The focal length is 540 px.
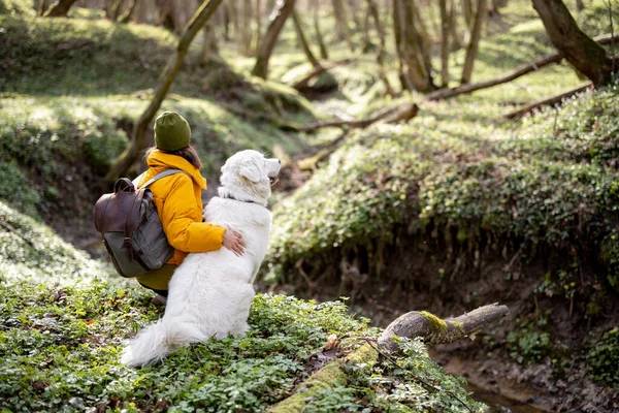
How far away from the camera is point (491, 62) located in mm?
24828

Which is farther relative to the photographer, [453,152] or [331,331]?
[453,152]

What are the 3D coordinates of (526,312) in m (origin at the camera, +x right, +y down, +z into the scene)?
(3.56, 1.73, 8.84)

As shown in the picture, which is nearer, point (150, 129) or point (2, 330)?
point (2, 330)

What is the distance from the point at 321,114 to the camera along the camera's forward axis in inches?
970

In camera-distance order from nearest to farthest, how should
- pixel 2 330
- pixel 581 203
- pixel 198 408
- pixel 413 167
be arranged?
1. pixel 198 408
2. pixel 2 330
3. pixel 581 203
4. pixel 413 167

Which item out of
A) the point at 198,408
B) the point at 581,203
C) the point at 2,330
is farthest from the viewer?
the point at 581,203

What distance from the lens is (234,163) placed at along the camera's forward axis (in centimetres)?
577

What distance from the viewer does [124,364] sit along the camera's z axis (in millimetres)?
4812

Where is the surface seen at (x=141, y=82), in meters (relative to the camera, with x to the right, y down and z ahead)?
(-6.25, -4.64, 20.09)

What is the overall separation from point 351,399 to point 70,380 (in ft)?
7.42

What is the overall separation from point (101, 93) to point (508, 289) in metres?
15.1

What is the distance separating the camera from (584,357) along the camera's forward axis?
7930mm

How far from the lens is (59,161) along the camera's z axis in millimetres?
12797

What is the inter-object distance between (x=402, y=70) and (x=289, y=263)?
1424 centimetres

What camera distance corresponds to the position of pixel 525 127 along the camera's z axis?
38.2ft

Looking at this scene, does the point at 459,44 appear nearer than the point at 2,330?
No

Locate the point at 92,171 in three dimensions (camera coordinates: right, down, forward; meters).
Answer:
(-5.46, -0.87, 13.55)

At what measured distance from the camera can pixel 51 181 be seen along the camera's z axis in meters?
12.5

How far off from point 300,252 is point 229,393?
684cm

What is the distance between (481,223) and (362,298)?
271cm

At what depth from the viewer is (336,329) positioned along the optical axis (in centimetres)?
560

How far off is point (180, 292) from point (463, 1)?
1189 inches
